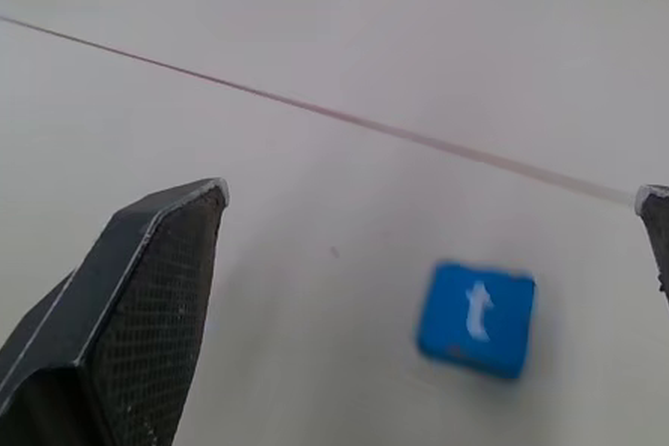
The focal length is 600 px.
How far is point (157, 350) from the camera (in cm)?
7.0
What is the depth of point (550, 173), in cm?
21.4
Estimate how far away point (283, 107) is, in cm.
24.7
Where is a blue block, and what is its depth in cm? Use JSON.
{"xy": [475, 323], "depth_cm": 15.6}
